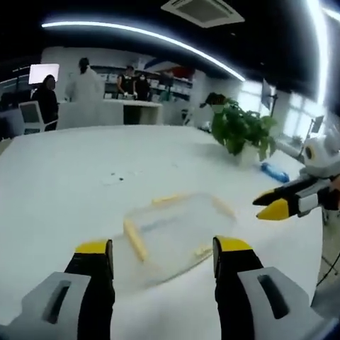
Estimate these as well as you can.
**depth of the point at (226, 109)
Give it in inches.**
It's about 24.2 in away.

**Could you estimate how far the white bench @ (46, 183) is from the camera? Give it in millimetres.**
It's about 306 mm away.

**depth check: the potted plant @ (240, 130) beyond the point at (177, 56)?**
Nope.

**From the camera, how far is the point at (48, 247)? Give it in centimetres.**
Roughly 17.3 cm from the viewpoint.

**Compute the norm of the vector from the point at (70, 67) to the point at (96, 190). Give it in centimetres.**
About 375.4 cm, straight-line.

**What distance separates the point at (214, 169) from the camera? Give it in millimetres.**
It's 582 mm away.

